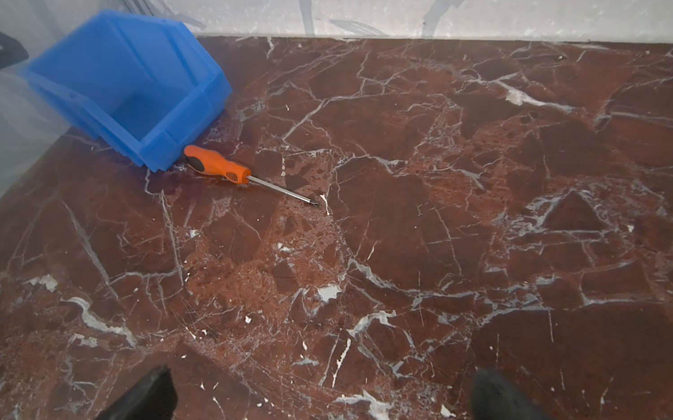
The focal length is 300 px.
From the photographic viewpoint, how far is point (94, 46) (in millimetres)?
446

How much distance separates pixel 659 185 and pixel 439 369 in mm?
243

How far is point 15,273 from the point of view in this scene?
1.161ft

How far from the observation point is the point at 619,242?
0.845 ft

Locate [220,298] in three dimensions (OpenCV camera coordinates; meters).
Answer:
(-0.114, 0.081, 0.290)

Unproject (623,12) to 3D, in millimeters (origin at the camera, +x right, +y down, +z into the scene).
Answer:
(339, -221, 379)

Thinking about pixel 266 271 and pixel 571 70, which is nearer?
pixel 266 271

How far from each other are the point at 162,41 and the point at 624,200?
21.63 inches

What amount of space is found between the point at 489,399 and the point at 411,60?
0.420 m

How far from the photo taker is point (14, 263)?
36.3 centimetres

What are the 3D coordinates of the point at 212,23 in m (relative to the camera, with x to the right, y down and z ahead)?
(-0.256, -0.358, 0.604)

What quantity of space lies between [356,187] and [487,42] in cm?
27.0

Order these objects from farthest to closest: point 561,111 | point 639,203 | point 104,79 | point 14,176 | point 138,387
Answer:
point 14,176
point 104,79
point 561,111
point 639,203
point 138,387

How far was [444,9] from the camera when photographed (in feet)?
1.444

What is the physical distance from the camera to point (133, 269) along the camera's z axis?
0.326 metres

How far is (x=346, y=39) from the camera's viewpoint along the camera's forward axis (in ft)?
1.575

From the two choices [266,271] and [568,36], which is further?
[568,36]

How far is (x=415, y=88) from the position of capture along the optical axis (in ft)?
1.290

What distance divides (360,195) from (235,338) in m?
0.177

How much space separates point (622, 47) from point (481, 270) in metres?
0.317

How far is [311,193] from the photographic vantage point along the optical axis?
336mm

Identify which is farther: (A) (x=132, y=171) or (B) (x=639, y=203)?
(A) (x=132, y=171)

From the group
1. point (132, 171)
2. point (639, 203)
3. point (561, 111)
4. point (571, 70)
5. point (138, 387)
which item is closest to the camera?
point (138, 387)
